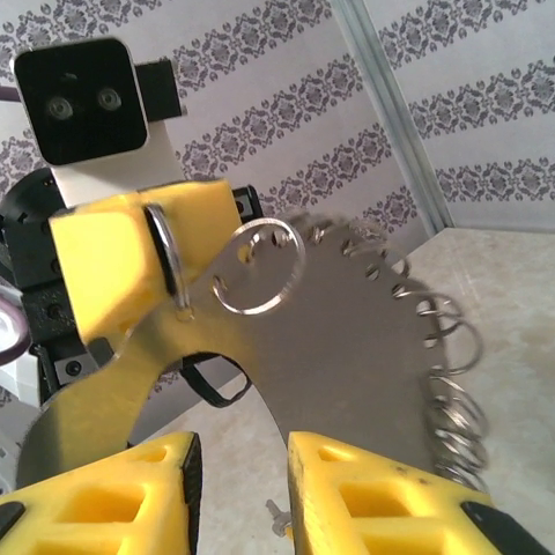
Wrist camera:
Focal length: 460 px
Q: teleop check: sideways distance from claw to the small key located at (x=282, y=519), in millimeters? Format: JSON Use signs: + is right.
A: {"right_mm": 43}
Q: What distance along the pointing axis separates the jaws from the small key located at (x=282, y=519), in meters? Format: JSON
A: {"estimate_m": 0.243}
